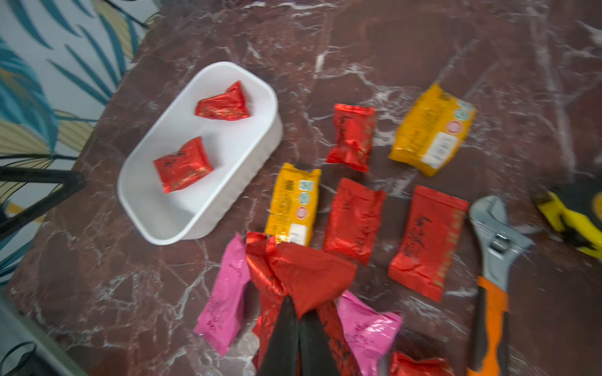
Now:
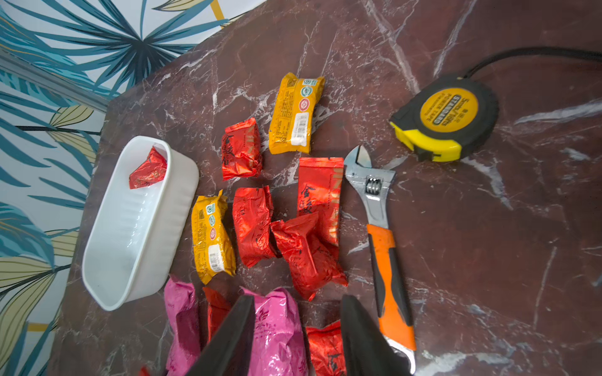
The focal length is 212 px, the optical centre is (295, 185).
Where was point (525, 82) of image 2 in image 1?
out of view
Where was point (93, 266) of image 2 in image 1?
[131, 182]
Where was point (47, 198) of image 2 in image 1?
[68, 73]
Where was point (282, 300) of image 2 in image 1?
[394, 323]
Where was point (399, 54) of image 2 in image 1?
[563, 122]
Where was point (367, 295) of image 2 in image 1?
[455, 341]
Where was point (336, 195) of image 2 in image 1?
[454, 235]
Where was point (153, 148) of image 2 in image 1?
[237, 84]
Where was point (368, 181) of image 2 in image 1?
[496, 237]
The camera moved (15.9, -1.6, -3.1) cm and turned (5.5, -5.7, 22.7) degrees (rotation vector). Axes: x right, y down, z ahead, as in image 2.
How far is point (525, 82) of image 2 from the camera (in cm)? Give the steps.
In image 1: out of view, so can't triangulate
Depth: about 19.4 cm
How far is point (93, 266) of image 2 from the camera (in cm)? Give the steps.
In image 1: (131, 182)
Lens distortion: small
With the camera's turn undone = (131, 182) rotated by (-5.5, 5.7, -22.7) degrees = (174, 258)
Parallax in x = 174 - 93 = 81 px
Pixels from centre = 174 - 295 = -121 px
Depth = (focal length * move right - pixels from centre * move ahead) / parallax = (212 * 15.9 - (-121) * (-3.1)) / 81 = (3370.8 - 375.1) / 81 = 2995.7 / 81 = 37.0 cm
